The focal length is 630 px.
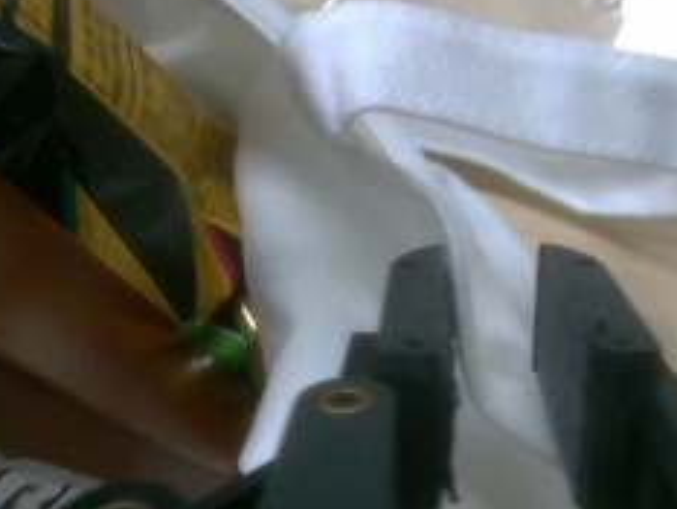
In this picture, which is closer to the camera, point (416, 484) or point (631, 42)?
point (416, 484)

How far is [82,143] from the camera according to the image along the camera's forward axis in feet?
0.439

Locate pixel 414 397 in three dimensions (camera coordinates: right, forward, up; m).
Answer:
(0.009, 0.075, -0.017)

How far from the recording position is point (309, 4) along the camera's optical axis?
1.029 ft

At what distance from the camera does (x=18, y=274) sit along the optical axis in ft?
0.371

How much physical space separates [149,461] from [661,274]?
0.148 m

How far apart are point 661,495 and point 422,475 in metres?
0.028

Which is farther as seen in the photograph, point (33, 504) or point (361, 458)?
point (33, 504)

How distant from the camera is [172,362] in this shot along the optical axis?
0.142m

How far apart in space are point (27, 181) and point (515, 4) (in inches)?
8.49

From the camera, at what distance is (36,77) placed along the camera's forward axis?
0.125 meters

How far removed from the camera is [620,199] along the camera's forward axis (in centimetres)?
18.0

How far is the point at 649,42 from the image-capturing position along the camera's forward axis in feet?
0.751

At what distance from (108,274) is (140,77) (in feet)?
0.159

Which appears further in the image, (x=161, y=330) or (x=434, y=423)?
(x=161, y=330)

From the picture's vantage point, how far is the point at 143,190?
0.479 feet

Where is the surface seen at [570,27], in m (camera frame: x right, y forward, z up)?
(0.095, 0.247, 0.093)
